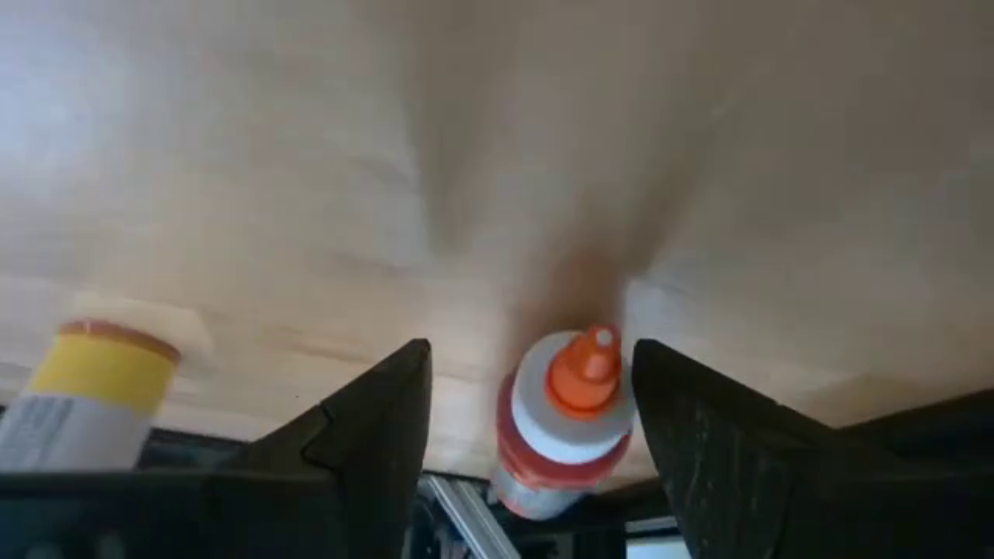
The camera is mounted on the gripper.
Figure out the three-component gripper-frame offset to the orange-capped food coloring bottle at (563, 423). 0.003 m to the right; 0.008 m down; 0.010 m back
